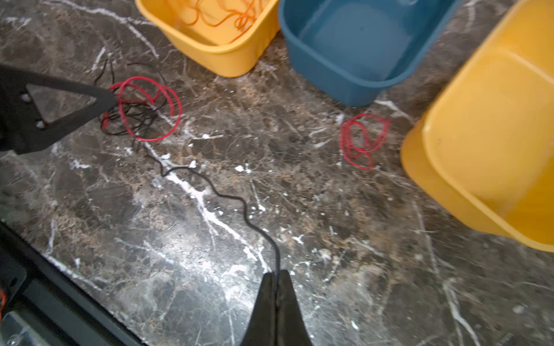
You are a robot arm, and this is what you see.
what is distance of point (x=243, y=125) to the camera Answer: 264 mm
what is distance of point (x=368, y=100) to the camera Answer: 235 mm
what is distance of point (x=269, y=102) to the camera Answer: 269 mm
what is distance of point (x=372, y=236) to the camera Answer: 233 mm
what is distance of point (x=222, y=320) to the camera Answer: 224 mm
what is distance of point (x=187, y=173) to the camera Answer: 256 mm
